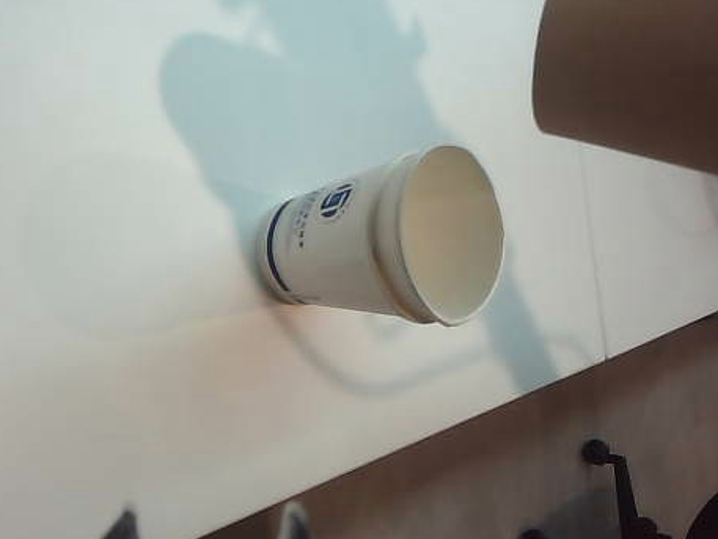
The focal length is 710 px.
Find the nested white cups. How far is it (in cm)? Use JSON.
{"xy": [385, 255], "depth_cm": 28.1}
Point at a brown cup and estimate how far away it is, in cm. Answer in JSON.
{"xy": [660, 51], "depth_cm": 16.9}
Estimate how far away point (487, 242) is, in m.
0.319
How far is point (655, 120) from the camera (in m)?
0.177
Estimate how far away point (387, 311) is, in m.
0.296
